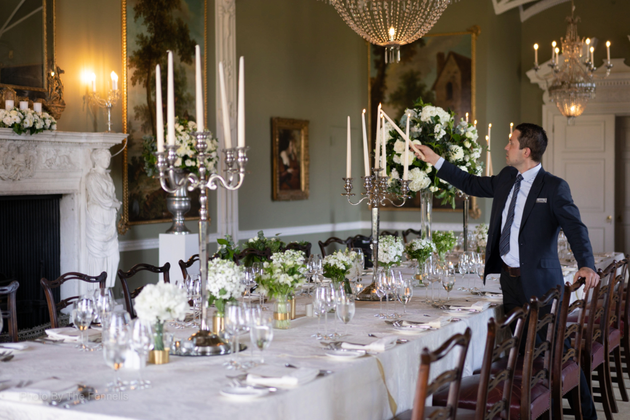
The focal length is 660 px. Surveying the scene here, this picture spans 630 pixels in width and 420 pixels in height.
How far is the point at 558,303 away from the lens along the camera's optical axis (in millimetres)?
3303

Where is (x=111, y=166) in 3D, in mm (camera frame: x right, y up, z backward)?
(-2190, 464, -7059)

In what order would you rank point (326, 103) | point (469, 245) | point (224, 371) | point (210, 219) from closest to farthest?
point (224, 371) → point (469, 245) → point (210, 219) → point (326, 103)

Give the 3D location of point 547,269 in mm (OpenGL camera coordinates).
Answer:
(1396, -355, -3939)

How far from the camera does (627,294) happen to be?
4941mm

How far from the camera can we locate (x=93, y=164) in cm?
666

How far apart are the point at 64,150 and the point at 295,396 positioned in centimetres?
500

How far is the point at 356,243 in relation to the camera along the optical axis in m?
9.73

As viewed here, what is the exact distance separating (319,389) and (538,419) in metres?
2.16

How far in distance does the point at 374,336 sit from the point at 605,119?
839 centimetres

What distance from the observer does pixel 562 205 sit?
13.0 ft

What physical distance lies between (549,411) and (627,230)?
7843 mm

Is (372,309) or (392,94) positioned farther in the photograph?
(392,94)

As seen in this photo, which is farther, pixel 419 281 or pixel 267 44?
pixel 267 44

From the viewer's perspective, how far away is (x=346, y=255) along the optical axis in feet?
13.4

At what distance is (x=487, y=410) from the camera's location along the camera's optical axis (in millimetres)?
2988

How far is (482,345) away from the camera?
3750mm

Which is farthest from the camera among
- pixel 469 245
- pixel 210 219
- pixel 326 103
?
pixel 326 103

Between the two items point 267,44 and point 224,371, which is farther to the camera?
point 267,44

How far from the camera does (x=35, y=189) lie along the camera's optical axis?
20.4 ft

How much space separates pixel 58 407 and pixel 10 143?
4405 millimetres

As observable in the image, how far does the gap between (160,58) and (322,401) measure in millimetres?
5998

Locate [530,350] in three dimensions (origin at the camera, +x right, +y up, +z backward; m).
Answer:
(1.00, -0.65, -3.04)
